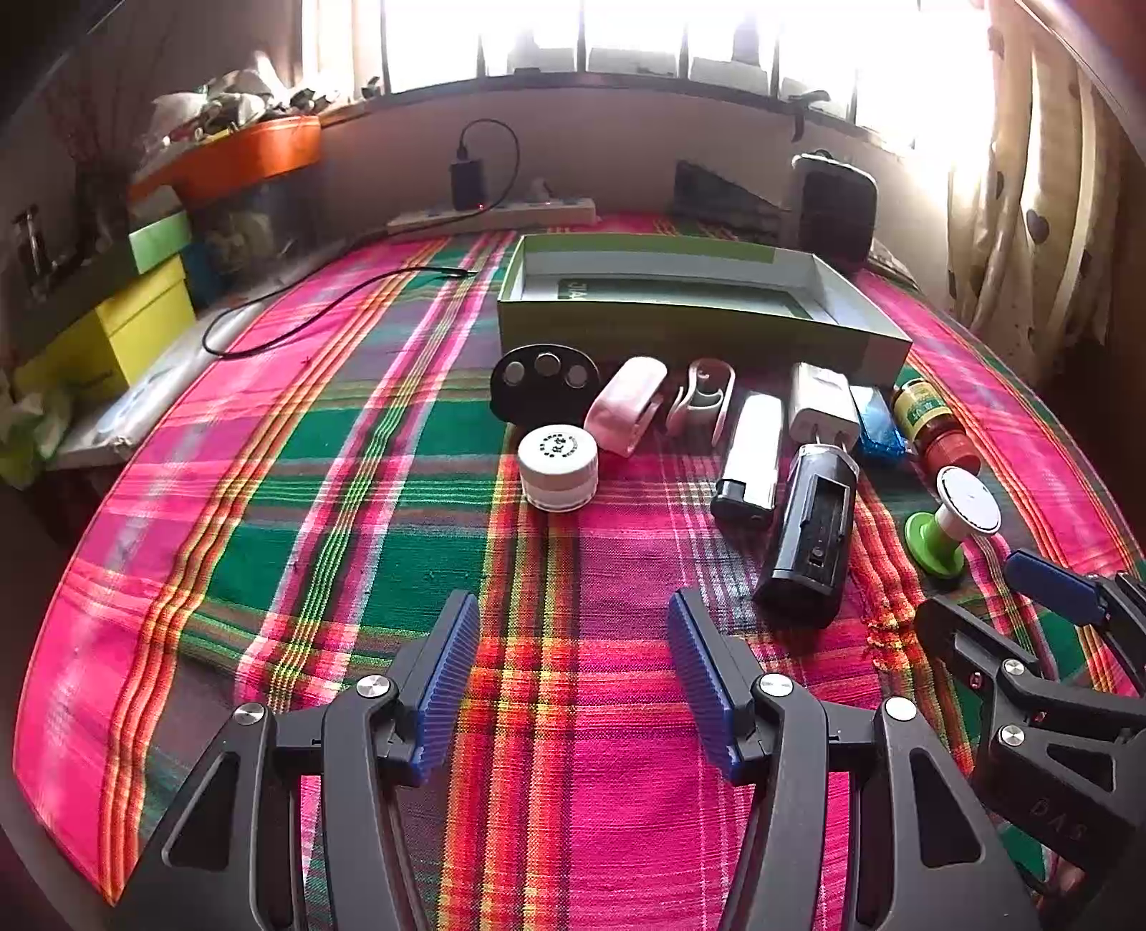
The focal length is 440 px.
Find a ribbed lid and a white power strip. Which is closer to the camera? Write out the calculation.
Ribbed lid: at (557, 466), depth ≈ 14.1 cm
White power strip: at (495, 213), depth ≈ 44.2 cm
Comparison: 14.1 < 44.2
Closer to the camera: ribbed lid
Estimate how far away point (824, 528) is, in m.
0.120
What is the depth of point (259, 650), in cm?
11.0
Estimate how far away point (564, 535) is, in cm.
14.5
